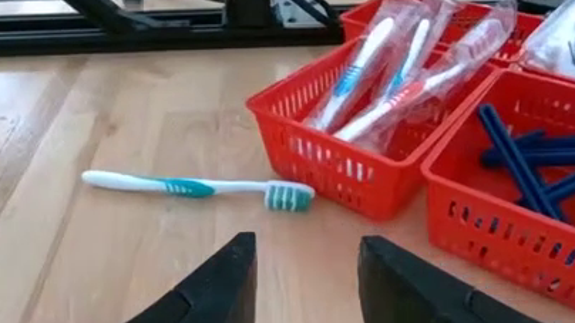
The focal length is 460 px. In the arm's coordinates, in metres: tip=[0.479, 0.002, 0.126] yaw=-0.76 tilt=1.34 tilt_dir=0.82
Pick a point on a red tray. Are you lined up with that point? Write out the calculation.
Red tray: at (373, 170)
Going straight down, the gripper lands: below the picture
Error right in the picture: about 0.050 m
Error up in the picture: about 0.132 m
Picture right, in the arm's axes = (cos(yaw), sin(yaw)) = (cos(-0.76), sin(-0.76)) = (0.725, -0.689)
Picture up, in the arm's axes = (-sin(yaw), cos(yaw)) = (0.689, 0.725)
Move = error right * picture right + error up * picture up = 0.050 * (0.725, -0.689) + 0.132 * (0.689, 0.725) = (0.127, 0.061) m
Goal = tip + move = (0.479, 0.002) + (0.127, 0.061) = (0.606, 0.063) m
Distance to move = sqrt(0.127^2 + 0.061^2) = 0.141 m
Lined up (within 0.02 m)? 0.141 >= 0.02, so no
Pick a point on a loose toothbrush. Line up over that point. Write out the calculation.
Loose toothbrush: at (190, 187)
Going straight down, the gripper lands: below the picture
Error right in the picture: about -0.060 m
Error up in the picture: about 0.165 m
Picture right, in the arm's axes = (cos(yaw), sin(yaw)) = (cos(-0.76), sin(-0.76)) = (0.725, -0.689)
Picture up, in the arm's axes = (-sin(yaw), cos(yaw)) = (0.689, 0.725)
Move = error right * picture right + error up * picture up = -0.060 * (0.725, -0.689) + 0.165 * (0.689, 0.725) = (0.070, 0.161) m
Goal = tip + move = (0.479, 0.002) + (0.070, 0.161) = (0.549, 0.163) m
Distance to move = sqrt(0.070^2 + 0.161^2) = 0.176 m
Lined up before moving (within 0.02 m)? 0.176 >= 0.02, so no
